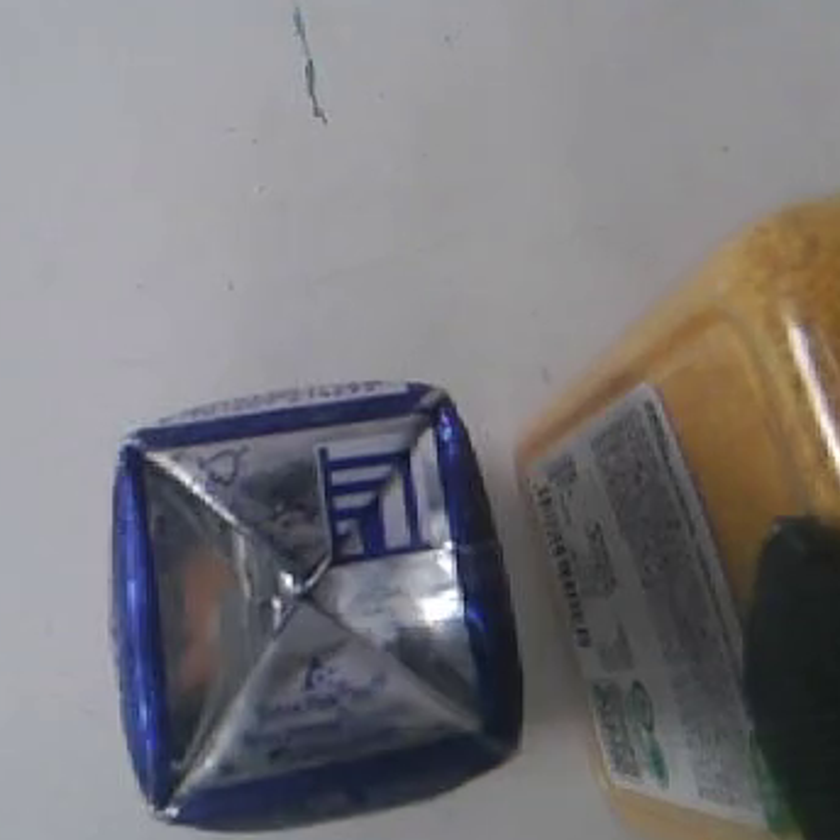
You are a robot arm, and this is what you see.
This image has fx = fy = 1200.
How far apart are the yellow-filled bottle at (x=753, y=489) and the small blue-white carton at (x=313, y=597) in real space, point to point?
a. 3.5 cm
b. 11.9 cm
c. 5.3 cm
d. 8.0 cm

c

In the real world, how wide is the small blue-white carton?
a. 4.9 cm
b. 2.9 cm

a

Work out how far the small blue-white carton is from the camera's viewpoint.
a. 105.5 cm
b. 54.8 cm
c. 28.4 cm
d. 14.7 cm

d

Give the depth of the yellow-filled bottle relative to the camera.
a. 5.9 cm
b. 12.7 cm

b

